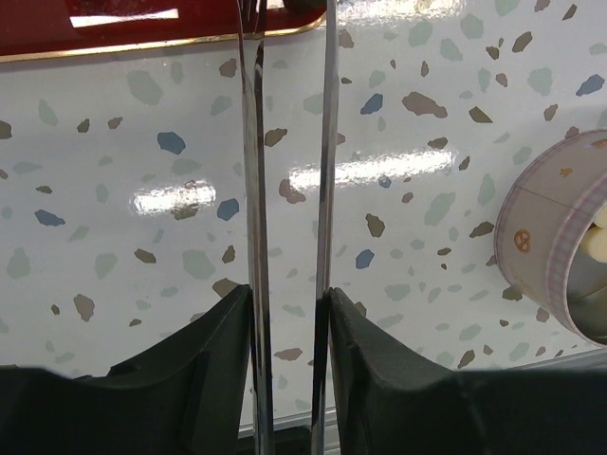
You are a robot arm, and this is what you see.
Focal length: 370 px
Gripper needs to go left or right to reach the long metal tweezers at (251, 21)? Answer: Left, as far as I can tell.
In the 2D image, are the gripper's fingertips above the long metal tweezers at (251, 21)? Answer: No.
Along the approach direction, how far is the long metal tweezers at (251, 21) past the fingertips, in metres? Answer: Still 0.130 m.
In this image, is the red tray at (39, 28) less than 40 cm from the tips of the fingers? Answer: Yes.
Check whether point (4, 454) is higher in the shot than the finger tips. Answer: No.
